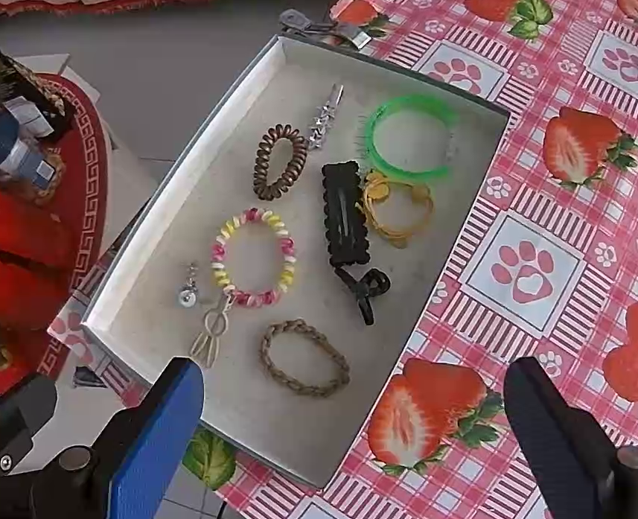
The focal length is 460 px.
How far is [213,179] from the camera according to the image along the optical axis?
359mm

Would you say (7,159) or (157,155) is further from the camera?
(157,155)

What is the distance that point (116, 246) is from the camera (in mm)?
335

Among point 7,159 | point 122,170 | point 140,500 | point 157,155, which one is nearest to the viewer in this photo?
point 140,500

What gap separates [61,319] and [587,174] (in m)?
0.432

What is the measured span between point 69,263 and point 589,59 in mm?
690

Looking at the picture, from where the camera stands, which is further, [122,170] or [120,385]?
[122,170]

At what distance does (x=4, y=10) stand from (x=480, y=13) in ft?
5.581

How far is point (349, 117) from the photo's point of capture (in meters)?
0.355

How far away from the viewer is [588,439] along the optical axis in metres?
0.077

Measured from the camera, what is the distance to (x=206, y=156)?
1.171ft

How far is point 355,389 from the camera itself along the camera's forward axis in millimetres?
289

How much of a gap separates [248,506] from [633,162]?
0.397m

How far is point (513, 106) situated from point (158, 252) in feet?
1.027

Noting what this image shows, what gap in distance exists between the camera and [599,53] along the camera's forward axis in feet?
1.132

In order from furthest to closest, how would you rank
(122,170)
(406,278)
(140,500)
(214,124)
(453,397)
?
1. (122,170)
2. (214,124)
3. (406,278)
4. (453,397)
5. (140,500)

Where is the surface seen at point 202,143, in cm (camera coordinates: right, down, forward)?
(-9.3, -9.1, 34.5)

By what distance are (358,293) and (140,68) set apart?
1.158 meters

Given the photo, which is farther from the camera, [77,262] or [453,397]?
[77,262]

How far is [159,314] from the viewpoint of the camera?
1.085 ft

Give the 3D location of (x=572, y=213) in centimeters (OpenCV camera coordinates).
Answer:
(19.0, -3.4, 30.5)

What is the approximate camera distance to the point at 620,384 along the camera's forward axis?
263mm

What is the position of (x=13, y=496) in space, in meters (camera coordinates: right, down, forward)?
(-0.070, 0.054, 0.076)
